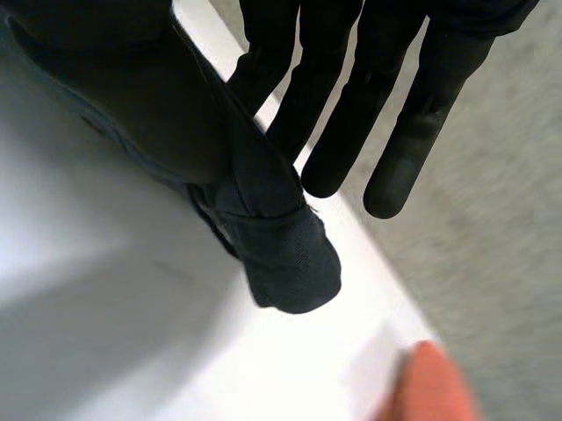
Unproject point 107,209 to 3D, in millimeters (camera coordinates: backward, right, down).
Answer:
(-274, -136, 1)

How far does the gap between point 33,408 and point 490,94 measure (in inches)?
27.87

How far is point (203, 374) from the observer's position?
255mm

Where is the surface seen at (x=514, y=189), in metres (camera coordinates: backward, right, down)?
(-0.597, 0.411, -0.031)

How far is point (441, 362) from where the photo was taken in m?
0.46

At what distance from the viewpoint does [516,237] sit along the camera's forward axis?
606 mm

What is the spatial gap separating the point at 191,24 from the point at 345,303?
55.0cm

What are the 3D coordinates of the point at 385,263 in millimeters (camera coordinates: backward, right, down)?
(-710, 222, 115)

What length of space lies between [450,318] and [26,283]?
2.307ft

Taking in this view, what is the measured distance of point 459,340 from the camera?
676 mm

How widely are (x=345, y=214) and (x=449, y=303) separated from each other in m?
0.27

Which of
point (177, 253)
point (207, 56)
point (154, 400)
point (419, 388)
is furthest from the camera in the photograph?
point (207, 56)

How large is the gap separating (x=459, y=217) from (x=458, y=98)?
21.7 centimetres

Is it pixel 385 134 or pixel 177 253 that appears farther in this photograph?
pixel 385 134

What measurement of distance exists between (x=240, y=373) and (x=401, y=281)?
51.5 cm

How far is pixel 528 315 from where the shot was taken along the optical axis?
0.62m

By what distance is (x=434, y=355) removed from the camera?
0.47m

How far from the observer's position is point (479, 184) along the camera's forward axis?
62.0 cm

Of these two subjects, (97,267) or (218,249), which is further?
(218,249)

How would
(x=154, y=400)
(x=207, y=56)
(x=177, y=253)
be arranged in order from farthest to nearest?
(x=207, y=56) > (x=177, y=253) > (x=154, y=400)

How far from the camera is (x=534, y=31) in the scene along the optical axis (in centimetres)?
55.1

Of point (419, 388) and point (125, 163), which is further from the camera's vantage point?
point (419, 388)

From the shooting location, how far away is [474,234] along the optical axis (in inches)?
25.01
